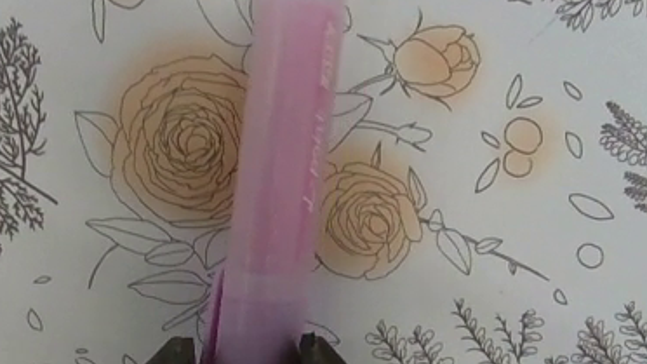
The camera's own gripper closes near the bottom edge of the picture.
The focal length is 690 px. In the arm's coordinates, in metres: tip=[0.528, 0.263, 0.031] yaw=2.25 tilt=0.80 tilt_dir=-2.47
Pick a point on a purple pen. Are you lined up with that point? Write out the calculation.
Purple pen: at (258, 317)
Where the gripper would land if lowered straight down: (246, 351)
Error right in the picture: about 0.002 m
Error up in the picture: about 0.009 m
Picture right, in the arm's axes = (cos(yaw), sin(yaw)) = (cos(2.25), sin(2.25)) = (-0.628, 0.778)
Picture up, in the arm's axes = (-sin(yaw), cos(yaw)) = (-0.778, -0.628)
Move = error right * picture right + error up * picture up = 0.002 * (-0.628, 0.778) + 0.009 * (-0.778, -0.628) = (-0.008, -0.004) m
New position = tip + move = (0.528, 0.263) + (-0.008, -0.004) = (0.520, 0.259) m
Length of the move = sqrt((-0.008)^2 + (-0.004)^2) = 0.009 m
Lined up (within 0.02 m)? 0.009 < 0.02, so yes
